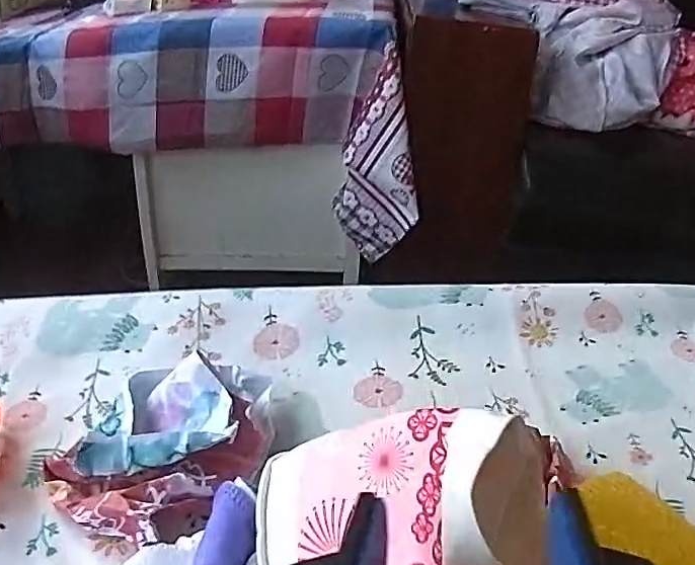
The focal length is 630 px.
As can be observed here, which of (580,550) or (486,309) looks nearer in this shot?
(580,550)

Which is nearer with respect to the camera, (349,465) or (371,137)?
(349,465)

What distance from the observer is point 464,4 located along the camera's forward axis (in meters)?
0.930

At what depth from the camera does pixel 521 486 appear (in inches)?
5.11

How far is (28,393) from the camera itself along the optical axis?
0.278m

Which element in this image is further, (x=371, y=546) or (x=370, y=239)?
(x=370, y=239)

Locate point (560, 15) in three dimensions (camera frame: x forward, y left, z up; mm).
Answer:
(1125, -401, 549)

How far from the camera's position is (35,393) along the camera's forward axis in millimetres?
278

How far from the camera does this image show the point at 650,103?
3.086ft

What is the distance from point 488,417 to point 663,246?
3.078 feet

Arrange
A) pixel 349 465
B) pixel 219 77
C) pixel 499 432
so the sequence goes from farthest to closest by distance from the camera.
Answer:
pixel 219 77 → pixel 349 465 → pixel 499 432

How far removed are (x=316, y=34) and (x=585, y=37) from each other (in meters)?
0.497

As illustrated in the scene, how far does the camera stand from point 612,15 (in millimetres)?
1033

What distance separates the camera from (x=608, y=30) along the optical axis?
3.293 feet

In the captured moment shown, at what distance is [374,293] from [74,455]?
17.7 cm

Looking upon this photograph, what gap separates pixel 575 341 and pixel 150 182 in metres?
0.848

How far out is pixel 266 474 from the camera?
182 millimetres

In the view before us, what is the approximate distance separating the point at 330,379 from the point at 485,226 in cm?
69.8

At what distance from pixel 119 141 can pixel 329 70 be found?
1.096ft

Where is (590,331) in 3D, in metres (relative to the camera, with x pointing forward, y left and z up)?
(0.325, -0.133, -0.026)

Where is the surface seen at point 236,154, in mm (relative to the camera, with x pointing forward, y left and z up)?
(961, 178, 201)

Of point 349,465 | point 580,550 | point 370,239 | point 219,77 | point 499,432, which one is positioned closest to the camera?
point 580,550

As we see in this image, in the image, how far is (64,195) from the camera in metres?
1.457
